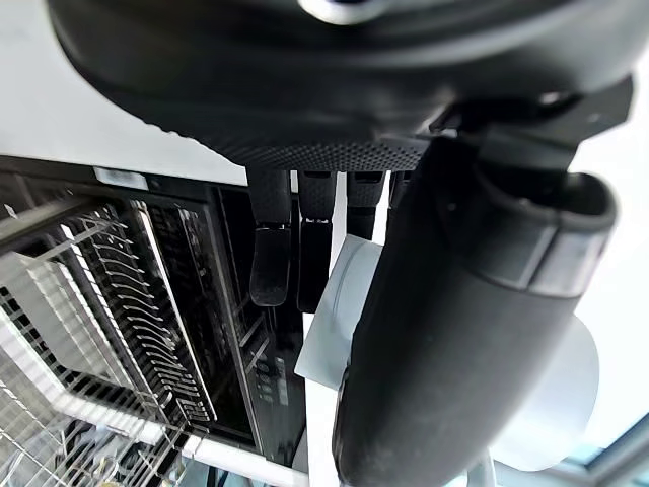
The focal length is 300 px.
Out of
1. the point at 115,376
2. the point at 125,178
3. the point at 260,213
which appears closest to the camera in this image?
the point at 260,213

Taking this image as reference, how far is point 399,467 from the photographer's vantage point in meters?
0.067

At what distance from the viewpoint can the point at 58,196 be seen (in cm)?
36.4

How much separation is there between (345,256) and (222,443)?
2.460 feet

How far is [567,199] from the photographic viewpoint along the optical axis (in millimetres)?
45

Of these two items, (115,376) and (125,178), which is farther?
(115,376)

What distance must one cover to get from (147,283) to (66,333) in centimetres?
24.9

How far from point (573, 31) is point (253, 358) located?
1.528ft

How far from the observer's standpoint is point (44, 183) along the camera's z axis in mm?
359

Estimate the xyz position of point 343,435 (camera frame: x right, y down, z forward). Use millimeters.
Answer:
(1, 44, 75)

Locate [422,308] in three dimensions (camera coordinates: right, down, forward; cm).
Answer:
(1.4, 0.9, 5.2)

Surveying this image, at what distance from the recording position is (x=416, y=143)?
7.2 centimetres

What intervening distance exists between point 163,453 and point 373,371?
0.731m

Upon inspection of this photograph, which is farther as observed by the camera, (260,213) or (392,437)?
(260,213)

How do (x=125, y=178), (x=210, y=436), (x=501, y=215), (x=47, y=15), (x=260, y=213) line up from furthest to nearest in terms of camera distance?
(x=210, y=436)
(x=125, y=178)
(x=47, y=15)
(x=260, y=213)
(x=501, y=215)

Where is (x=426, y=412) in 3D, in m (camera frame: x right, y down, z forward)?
(0.016, 0.029, 0.057)

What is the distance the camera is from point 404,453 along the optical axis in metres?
0.064

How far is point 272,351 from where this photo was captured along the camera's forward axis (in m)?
0.420

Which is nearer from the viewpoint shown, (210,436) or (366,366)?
(366,366)

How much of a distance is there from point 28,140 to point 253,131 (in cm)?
43.3

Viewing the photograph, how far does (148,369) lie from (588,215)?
665mm

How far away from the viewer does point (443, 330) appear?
50 mm

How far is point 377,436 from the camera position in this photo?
6.5cm
